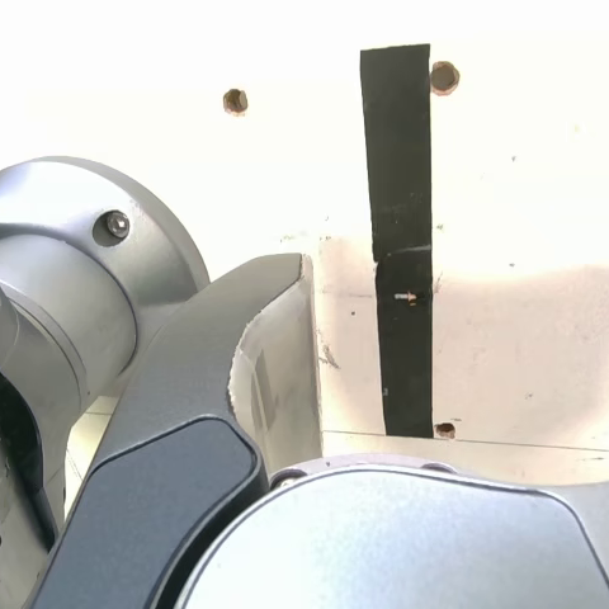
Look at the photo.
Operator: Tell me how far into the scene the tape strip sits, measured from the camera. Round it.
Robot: 17 cm.
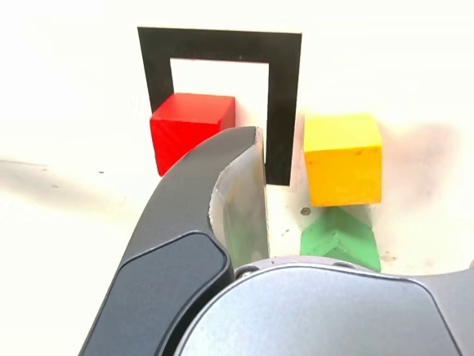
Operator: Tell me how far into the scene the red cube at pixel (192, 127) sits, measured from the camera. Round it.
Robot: 17 cm.
